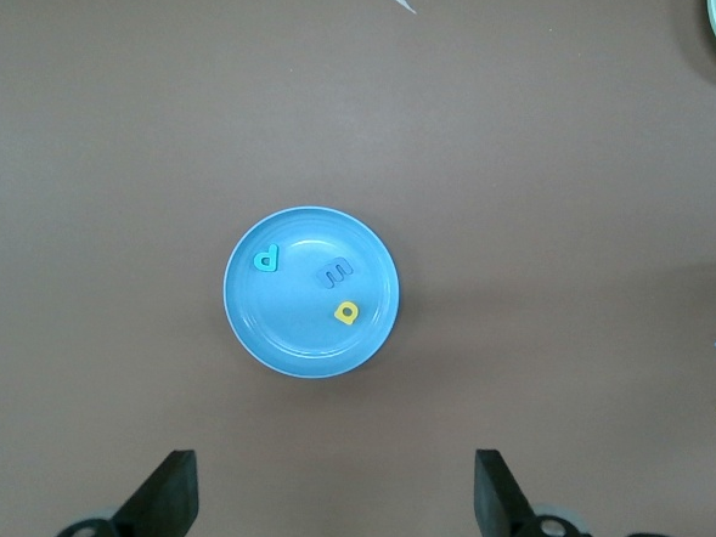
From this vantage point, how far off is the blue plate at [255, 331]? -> 55.1 centimeters
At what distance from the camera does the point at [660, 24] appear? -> 51.3 centimeters
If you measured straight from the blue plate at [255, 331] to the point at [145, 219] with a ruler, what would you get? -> 18.1 centimeters
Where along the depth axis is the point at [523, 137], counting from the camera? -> 53.0 centimeters
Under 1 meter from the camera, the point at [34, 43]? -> yes
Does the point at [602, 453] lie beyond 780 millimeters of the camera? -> no
